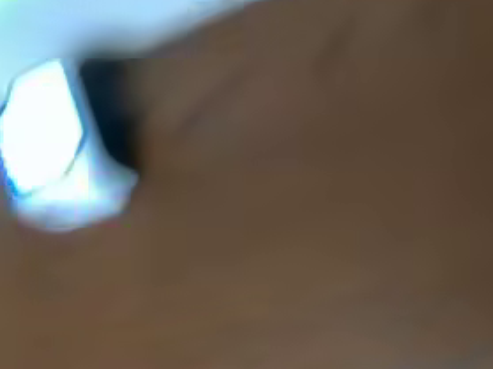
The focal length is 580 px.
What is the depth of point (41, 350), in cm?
53.9
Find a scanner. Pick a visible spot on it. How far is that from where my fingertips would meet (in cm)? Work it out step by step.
Where the fingertips would meet: at (237, 358), depth ≈ 9.5 cm
Scanner: at (59, 147), depth ≈ 48.3 cm
Ahead = object depth − fingertip depth = 48.3 − 9.5 = 38.8 cm
Right of the fingertips ≈ -15.1 cm
Down from the fingertips ≈ -3.5 cm
Straight-line distance = √(ahead² + right² + down²) = √(38.8² + (-15.1)² + (-3.5)²) = 41.8 cm
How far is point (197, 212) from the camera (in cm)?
49.3
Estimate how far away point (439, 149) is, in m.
0.408
